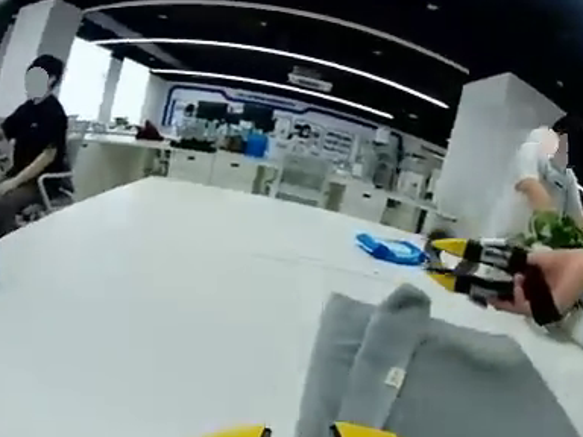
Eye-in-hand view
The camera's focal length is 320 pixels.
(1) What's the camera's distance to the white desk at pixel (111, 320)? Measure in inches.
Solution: Estimated at 11.1 inches.
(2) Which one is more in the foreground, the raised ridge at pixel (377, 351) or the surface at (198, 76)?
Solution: The raised ridge at pixel (377, 351) is nearer.
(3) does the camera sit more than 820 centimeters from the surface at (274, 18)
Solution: nope
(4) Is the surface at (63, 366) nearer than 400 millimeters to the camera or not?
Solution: yep
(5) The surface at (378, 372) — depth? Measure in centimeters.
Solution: Looks like 30.0 centimeters.
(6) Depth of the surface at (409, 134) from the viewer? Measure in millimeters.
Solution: Approximately 5760 millimeters.
